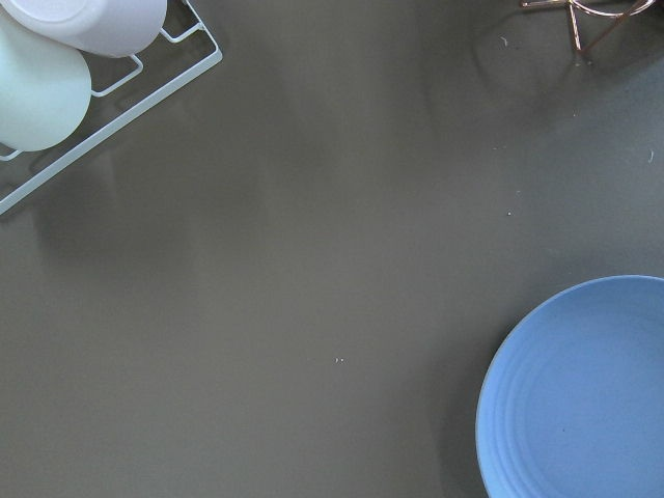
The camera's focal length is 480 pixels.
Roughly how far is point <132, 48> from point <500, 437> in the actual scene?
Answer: Looks like 37.3 centimeters.
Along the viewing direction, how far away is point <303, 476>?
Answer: Looks like 37.1 centimeters.
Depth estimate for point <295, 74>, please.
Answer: Depth: 38.4 centimeters.
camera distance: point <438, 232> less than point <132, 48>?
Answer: No
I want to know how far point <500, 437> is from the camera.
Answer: 36.2 centimeters from the camera.
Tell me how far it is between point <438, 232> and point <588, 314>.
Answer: About 13.1 centimeters apart.
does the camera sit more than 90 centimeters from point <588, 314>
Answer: No
